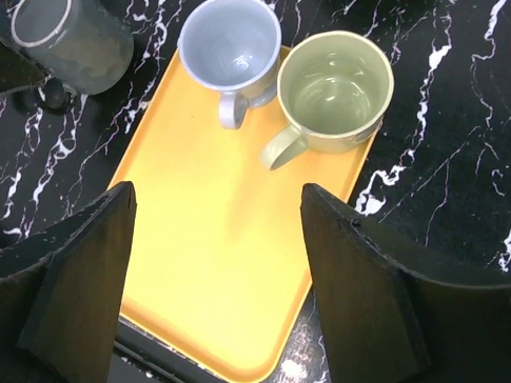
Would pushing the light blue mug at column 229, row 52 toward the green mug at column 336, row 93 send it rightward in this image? Yes
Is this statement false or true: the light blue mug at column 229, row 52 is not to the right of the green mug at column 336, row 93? True
